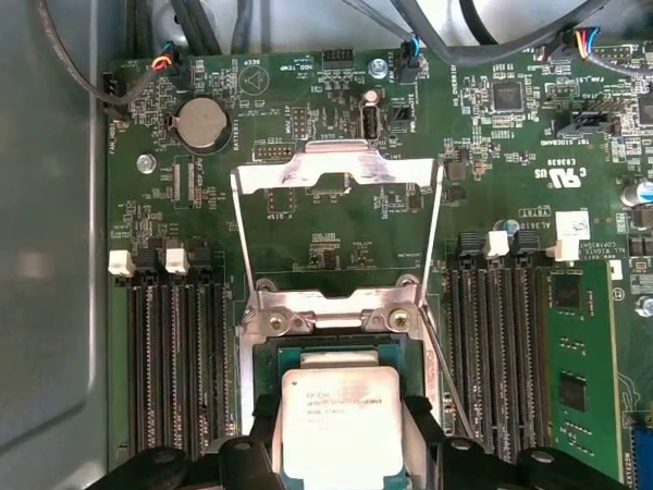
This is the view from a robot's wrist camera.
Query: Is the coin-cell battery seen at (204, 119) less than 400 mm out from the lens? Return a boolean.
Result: True
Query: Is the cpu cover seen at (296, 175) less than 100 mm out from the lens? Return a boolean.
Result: False
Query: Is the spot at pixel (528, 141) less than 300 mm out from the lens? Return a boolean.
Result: True
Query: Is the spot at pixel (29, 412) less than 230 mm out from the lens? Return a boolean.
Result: True
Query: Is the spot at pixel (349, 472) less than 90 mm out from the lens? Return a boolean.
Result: False
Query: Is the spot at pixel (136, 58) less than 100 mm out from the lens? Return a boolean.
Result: False
